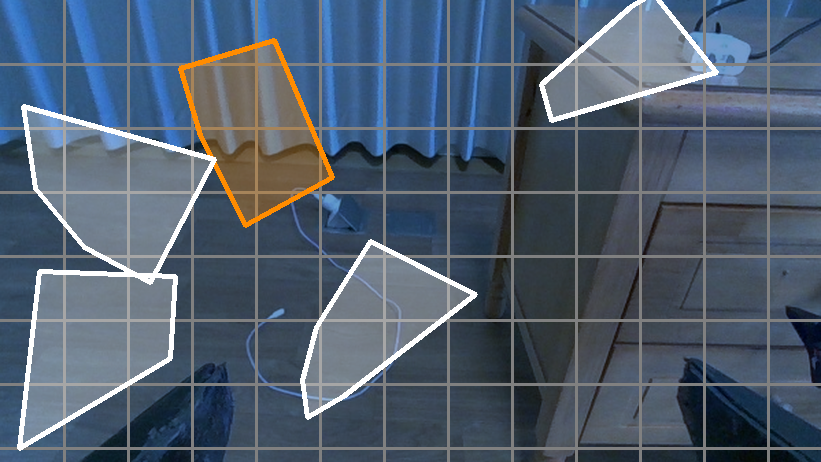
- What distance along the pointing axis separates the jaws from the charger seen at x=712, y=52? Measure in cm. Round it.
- 36 centimetres
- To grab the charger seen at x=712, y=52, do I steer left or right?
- right
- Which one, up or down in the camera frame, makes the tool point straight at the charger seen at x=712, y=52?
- up
